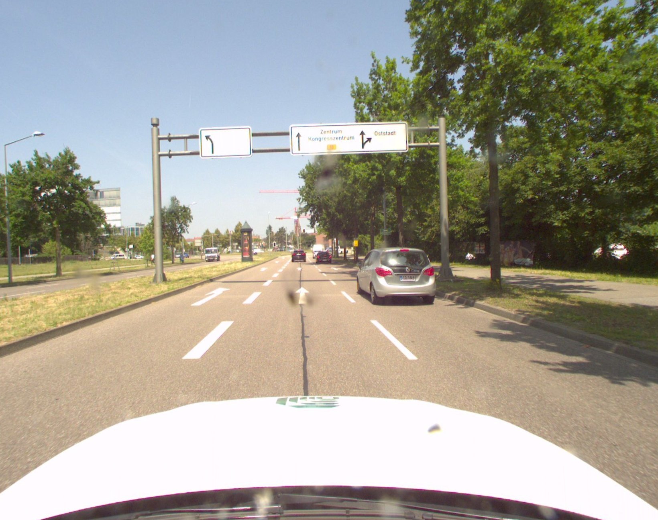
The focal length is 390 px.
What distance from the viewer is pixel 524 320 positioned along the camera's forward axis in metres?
8.27

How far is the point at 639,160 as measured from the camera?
1717 centimetres

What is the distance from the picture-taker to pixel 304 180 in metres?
39.7

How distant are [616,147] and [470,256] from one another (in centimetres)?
1397

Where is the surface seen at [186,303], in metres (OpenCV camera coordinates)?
(-4.24, 1.27, 11.27)

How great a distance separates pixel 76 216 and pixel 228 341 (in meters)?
33.4

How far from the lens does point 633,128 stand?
8.37m

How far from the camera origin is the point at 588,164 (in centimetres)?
1927

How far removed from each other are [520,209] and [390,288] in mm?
16045

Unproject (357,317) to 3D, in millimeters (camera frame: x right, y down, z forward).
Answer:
(599, 1264, 8868)

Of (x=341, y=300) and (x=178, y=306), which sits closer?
(x=178, y=306)

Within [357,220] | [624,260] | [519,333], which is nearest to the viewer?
[519,333]

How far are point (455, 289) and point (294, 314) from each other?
6206mm

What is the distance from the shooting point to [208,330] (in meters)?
7.44

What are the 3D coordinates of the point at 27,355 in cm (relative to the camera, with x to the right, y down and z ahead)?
(-454, 142, 558)

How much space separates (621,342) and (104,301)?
441 inches

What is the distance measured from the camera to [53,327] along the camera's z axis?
690 cm

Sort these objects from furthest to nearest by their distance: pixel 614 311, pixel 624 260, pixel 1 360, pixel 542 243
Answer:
pixel 542 243 > pixel 624 260 > pixel 614 311 > pixel 1 360

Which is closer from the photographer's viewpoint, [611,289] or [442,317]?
[442,317]

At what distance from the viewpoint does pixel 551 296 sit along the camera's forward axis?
10.8 metres

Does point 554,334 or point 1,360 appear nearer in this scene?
point 1,360

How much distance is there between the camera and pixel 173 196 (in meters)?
60.0

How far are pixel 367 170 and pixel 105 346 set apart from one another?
15.5 meters
